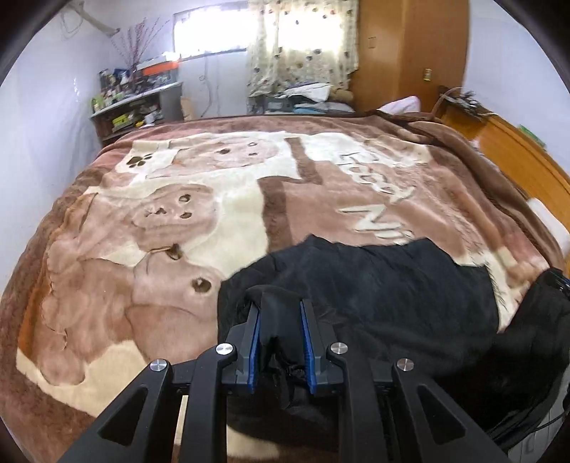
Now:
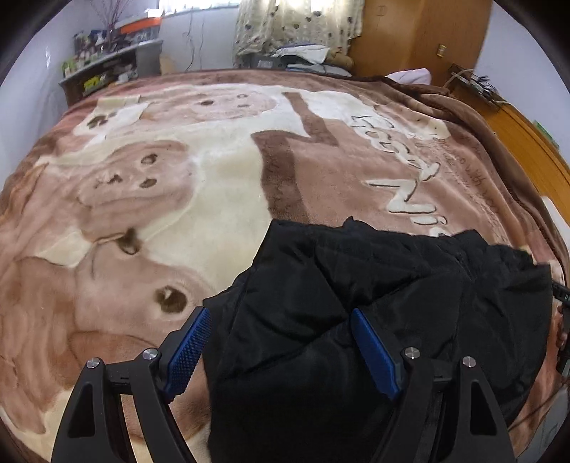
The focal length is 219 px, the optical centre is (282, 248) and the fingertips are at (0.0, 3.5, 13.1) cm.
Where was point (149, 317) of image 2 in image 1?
[186, 295]
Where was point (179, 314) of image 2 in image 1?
[206, 293]
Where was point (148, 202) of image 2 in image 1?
[187, 228]
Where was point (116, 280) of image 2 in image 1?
[164, 274]
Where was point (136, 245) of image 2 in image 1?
[179, 254]
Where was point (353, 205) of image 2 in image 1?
[326, 227]
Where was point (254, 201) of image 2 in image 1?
[256, 227]
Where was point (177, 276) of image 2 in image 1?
[206, 272]
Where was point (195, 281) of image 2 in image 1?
[217, 275]
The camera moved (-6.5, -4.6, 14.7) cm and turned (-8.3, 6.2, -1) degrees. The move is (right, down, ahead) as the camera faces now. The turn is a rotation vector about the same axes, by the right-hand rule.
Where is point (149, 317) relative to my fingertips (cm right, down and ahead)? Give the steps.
Match in image 1: (186, 295)
Lens distortion: too large to triangulate
Depth by eye ≈ 19.9 cm
Right of the camera ≈ -14.5 cm
Down from the camera ≈ 7.5 cm
From the fingertips = (right, down, depth) - fingertips = (-14.5, 7.5, 19.9) - (0.0, 3.5, 13.1) = (-14.5, 4.0, 6.8) cm
Is that point where the fingertips would close? no
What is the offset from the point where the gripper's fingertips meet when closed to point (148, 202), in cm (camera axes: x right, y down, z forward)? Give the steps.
Match in image 1: (187, 228)
Lens distortion: too large to triangulate
Depth by eye ≈ 26.6 cm
Right of the camera ≈ -19.1 cm
Down from the camera ≈ -6.6 cm
From the fingertips = (right, down, depth) - fingertips = (-19.1, -6.6, 26.6) - (0.0, 3.5, 13.1) = (-19.1, -10.1, 13.5) cm
Is that point where the fingertips would close? no
